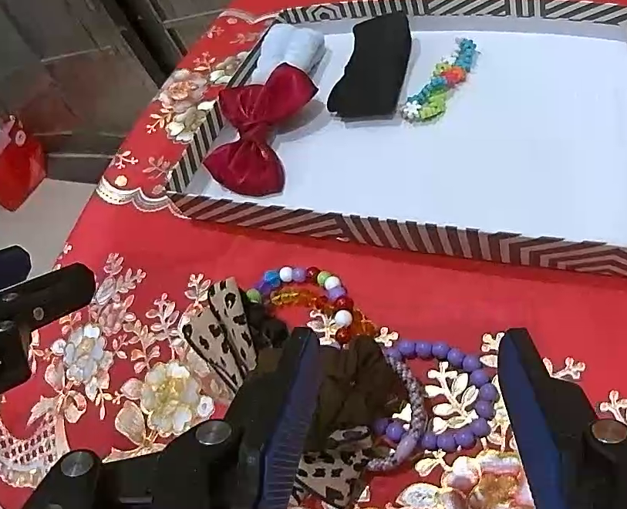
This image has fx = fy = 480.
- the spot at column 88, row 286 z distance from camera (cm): 19.3
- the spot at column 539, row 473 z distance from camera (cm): 7.6
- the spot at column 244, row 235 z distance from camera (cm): 34.2
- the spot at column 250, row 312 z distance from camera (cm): 26.7
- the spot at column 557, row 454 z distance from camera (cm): 7.1
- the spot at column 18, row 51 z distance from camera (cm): 153.5
